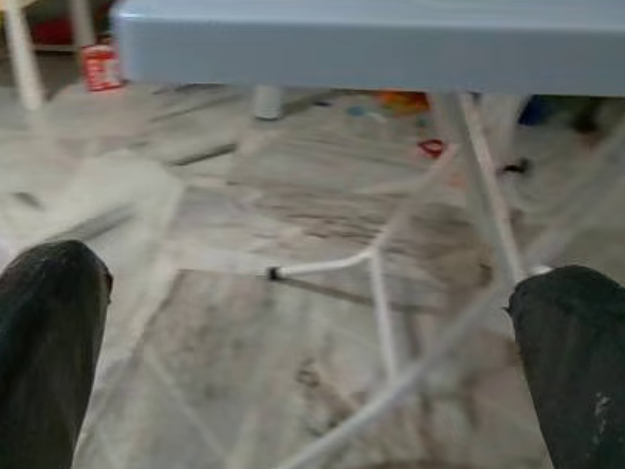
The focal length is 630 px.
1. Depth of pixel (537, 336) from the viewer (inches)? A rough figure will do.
4 inches
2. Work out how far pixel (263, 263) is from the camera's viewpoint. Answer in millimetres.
1333 millimetres
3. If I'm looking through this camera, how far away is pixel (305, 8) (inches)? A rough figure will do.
15 inches
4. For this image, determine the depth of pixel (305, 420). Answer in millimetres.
1011 millimetres
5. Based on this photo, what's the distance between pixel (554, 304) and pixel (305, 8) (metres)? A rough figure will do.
0.34 metres
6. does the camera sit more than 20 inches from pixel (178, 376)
Yes
